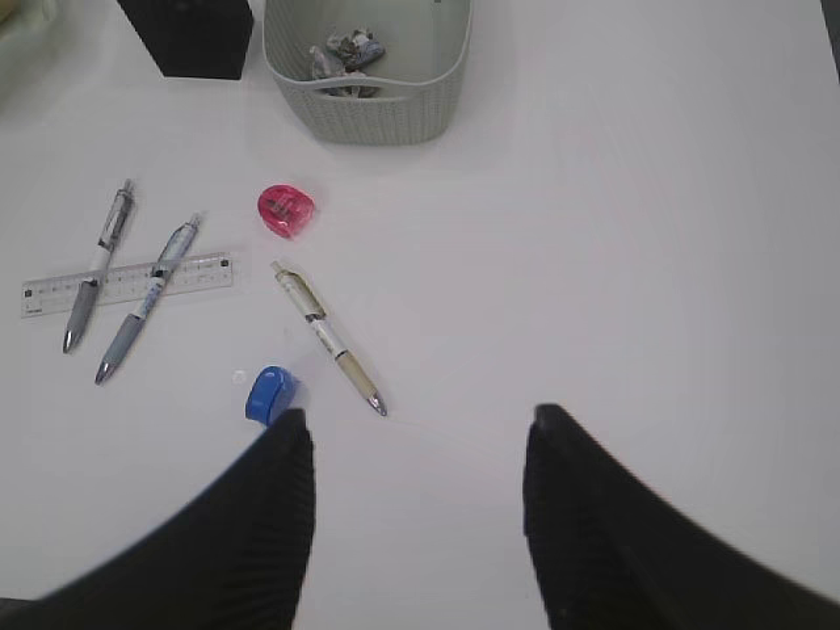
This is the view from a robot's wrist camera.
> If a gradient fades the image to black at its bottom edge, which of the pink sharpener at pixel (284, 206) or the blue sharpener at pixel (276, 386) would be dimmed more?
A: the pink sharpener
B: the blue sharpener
B
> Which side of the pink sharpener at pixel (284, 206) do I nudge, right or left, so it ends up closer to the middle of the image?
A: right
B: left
B
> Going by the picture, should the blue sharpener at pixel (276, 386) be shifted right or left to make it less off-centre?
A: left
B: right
B
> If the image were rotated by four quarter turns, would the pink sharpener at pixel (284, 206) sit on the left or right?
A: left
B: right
A
